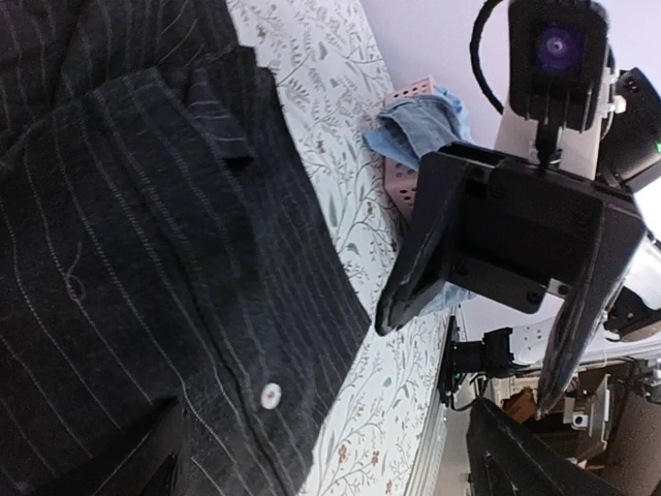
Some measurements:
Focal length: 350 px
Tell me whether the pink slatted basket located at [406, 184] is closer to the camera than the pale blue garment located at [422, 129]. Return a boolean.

False

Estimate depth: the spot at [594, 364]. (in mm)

~699 mm.

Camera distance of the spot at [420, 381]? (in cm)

~46.3 cm.

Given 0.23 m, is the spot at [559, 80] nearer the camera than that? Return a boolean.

True

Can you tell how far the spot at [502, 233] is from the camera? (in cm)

~14.8 cm.

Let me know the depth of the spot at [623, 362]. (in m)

~0.656 m.

